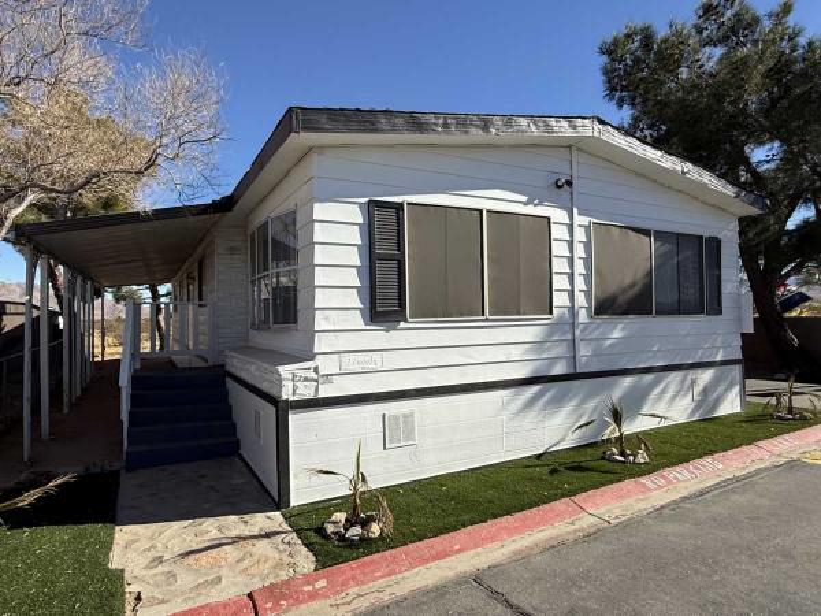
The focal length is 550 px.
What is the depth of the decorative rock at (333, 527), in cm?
419.1
